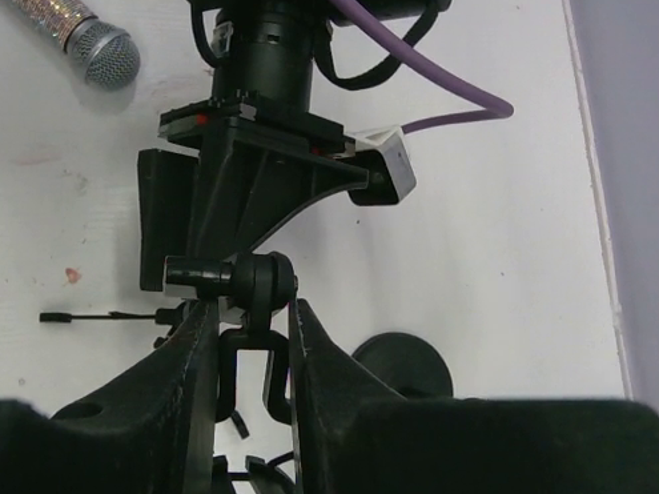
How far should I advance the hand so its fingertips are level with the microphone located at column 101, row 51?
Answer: 28 centimetres in the pointing direction.
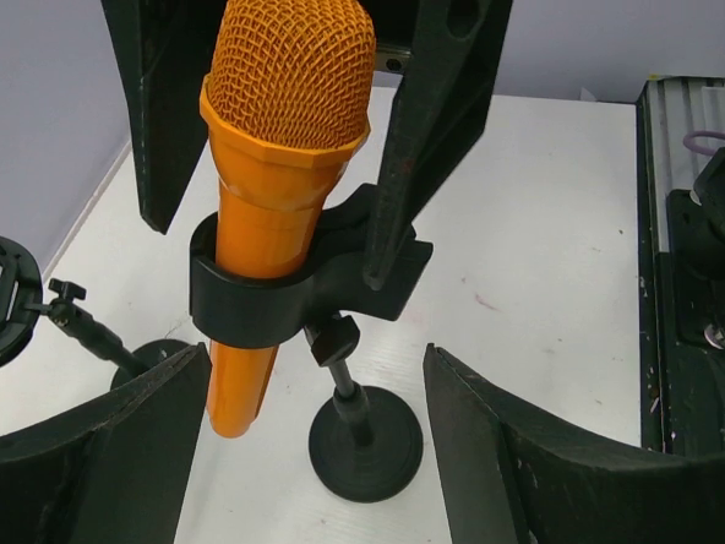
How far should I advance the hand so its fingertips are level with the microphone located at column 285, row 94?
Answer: 3 centimetres in the pointing direction.
